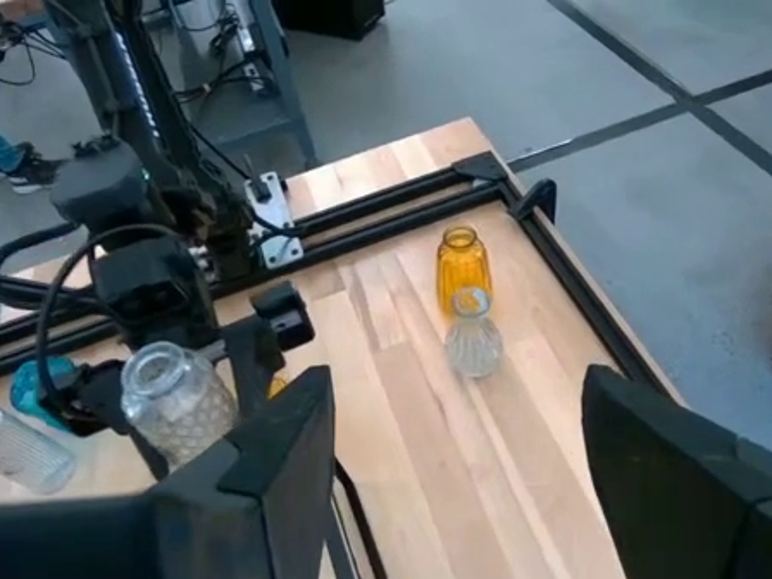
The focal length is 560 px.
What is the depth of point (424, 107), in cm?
221.9
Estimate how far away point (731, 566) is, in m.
0.061
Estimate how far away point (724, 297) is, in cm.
158.1
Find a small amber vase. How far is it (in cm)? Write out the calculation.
Location: (464, 261)
Endpoints: (438, 272), (488, 265)
Apparent size = sqrt((488 - 438)^2 + (272 - 265)^2) = 50 px
True size: about 5.6 cm
Distance from the camera = focal length * true size / apparent size = 560 * 5.6 / 50 = 62.7 cm
